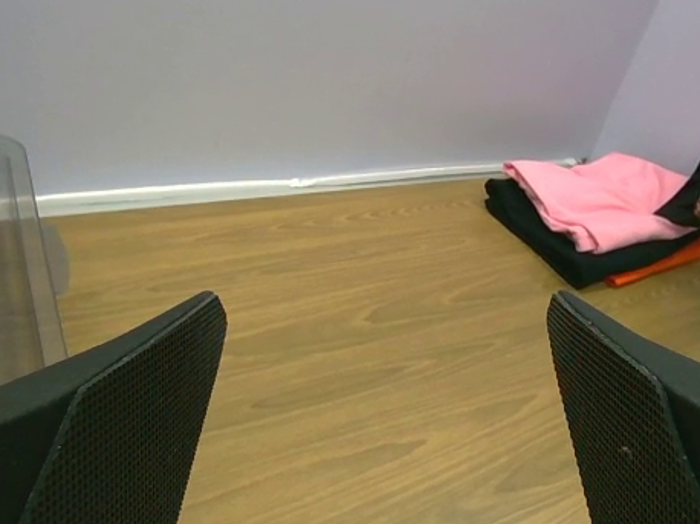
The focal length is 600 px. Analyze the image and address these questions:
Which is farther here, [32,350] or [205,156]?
[205,156]

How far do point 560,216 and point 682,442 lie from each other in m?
0.738

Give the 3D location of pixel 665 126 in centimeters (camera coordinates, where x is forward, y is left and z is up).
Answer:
(91.2, -51.1, 22.0)

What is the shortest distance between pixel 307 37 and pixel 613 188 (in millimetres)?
474

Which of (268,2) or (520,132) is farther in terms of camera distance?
(520,132)

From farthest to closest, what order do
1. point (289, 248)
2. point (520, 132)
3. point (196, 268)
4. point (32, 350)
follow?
point (520, 132) > point (289, 248) > point (196, 268) > point (32, 350)

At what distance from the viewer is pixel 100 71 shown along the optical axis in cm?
63.9

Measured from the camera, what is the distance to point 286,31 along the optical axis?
2.257 feet

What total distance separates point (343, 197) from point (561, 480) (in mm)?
445

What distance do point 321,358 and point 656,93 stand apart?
2.363 feet

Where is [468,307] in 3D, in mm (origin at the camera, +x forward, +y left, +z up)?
(672, -135, -51)

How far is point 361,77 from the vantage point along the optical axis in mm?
767

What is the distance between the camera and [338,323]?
0.620 meters

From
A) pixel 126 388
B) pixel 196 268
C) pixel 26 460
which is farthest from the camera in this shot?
pixel 196 268

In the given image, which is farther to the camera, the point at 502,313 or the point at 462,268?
the point at 462,268

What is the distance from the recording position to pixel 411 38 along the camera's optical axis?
2.487 ft

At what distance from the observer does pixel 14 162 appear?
23.64 inches

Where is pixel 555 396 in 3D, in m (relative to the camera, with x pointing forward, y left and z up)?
(0.589, -0.206, -0.135)

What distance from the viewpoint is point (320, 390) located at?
551mm

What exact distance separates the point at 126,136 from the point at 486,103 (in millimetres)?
505

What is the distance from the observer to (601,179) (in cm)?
85.0

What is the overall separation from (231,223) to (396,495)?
0.374 meters

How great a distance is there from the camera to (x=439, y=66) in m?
0.804
